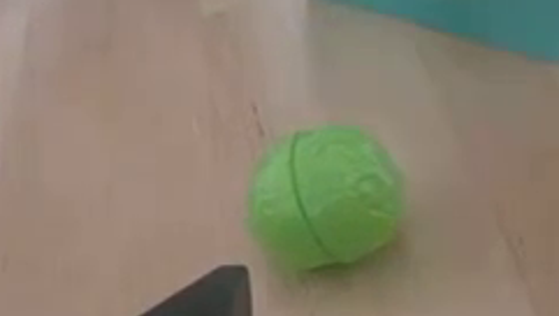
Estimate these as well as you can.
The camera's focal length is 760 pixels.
Q1. How wide is the green ball at (328, 182) from the gripper's point of view? Reply in plain English.
A1. Around 2.0 inches, I'd say.

Q2. Work out how far the green ball at (328, 182) is from the camera's viewpoint. Reply in plain English.
A2. Around 9.5 inches.

